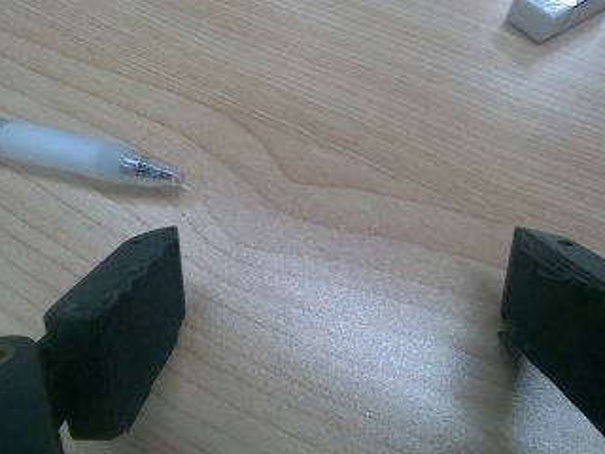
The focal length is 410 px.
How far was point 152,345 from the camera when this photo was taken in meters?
0.075

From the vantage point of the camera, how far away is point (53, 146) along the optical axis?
0.117 metres

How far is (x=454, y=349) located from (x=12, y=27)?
190mm

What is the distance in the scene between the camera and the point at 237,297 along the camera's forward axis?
104 mm

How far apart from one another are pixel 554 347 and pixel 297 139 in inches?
3.45

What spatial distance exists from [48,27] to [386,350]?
16.8 centimetres

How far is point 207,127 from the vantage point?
131 mm

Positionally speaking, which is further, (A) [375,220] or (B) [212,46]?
(B) [212,46]

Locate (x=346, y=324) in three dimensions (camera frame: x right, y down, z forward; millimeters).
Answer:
(11, 24, 101)

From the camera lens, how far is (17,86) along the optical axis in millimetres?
142

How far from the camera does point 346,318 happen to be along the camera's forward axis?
0.102 metres

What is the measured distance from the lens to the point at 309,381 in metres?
0.095

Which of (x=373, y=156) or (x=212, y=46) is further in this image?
(x=212, y=46)

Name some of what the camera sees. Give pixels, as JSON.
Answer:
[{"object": "clear pen", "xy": [29, 146]}, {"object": "small white eraser", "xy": [560, 16]}]

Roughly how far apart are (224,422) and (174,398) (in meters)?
0.013

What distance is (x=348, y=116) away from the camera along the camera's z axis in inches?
5.22

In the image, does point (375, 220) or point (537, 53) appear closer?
point (375, 220)

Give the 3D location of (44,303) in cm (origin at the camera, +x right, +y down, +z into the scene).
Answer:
(-6.5, 1.9, 10.4)
